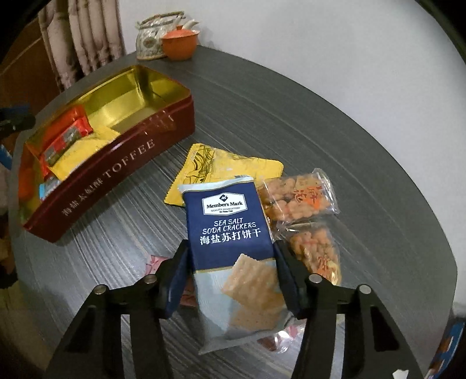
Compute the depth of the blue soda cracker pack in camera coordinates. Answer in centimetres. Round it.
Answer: approximately 9 centimeters
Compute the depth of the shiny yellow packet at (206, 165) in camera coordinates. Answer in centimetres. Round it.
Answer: approximately 17 centimeters
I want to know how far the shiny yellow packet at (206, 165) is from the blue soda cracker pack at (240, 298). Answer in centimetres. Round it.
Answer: approximately 12 centimeters
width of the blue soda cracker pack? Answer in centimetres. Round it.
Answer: approximately 5 centimeters
